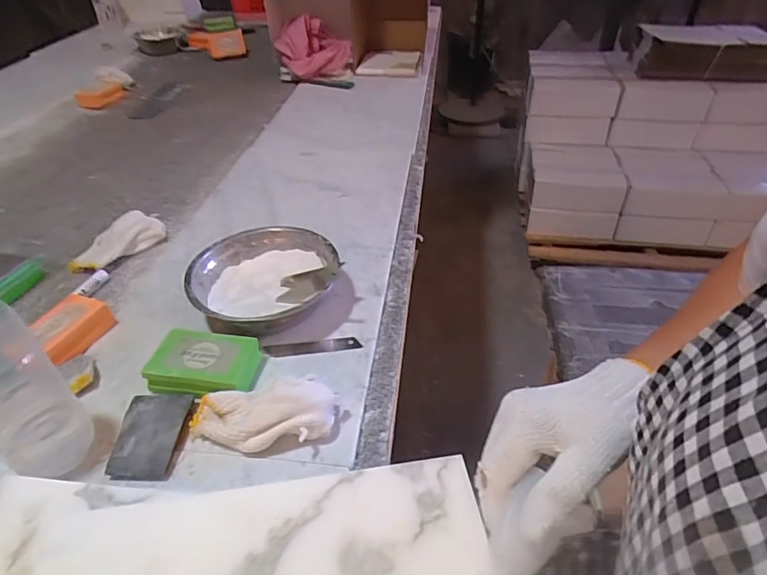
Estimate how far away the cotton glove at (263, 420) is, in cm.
42.6
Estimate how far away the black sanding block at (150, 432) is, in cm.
42.6
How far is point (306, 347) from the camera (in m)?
0.513
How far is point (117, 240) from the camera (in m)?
0.649
